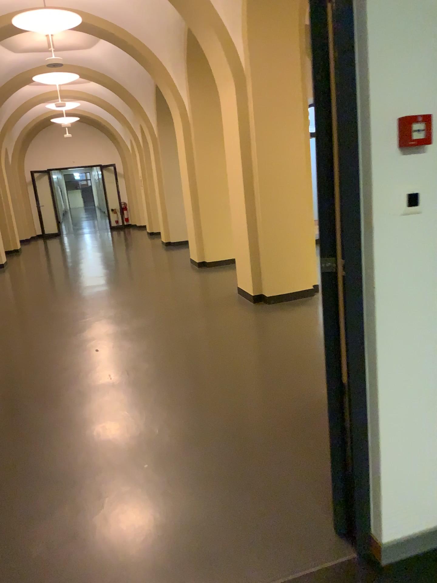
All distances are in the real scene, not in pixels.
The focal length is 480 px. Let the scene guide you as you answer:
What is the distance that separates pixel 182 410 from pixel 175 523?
1045mm

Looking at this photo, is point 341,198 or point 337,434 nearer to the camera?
point 341,198

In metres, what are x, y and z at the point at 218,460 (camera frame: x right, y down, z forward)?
(0.01, 0.91, 2.51)

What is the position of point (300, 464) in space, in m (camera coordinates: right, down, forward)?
(0.41, 0.88, 2.39)

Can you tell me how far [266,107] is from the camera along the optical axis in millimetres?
4879

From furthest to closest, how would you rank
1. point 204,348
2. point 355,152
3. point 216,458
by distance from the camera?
point 204,348
point 216,458
point 355,152

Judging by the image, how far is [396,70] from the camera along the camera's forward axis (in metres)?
1.42

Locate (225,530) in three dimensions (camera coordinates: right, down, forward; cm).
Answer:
(3, 101, 200)

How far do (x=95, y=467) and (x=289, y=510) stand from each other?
1056 mm

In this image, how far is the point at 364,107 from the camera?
142 cm

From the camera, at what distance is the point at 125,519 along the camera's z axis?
6.96 ft

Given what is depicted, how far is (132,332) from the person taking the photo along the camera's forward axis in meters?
4.77

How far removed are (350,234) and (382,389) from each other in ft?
1.83

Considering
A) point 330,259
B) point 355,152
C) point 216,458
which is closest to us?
point 355,152

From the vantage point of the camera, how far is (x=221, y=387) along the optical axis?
3.36 m

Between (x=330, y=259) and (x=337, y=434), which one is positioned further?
(x=337, y=434)

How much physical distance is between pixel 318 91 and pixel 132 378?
2.70 m

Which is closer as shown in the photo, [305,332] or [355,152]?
[355,152]

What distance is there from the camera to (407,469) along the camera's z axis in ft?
5.58

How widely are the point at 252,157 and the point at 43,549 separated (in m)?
3.94

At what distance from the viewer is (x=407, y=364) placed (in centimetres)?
158

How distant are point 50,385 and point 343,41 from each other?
3.16 meters

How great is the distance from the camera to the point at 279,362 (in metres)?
3.69
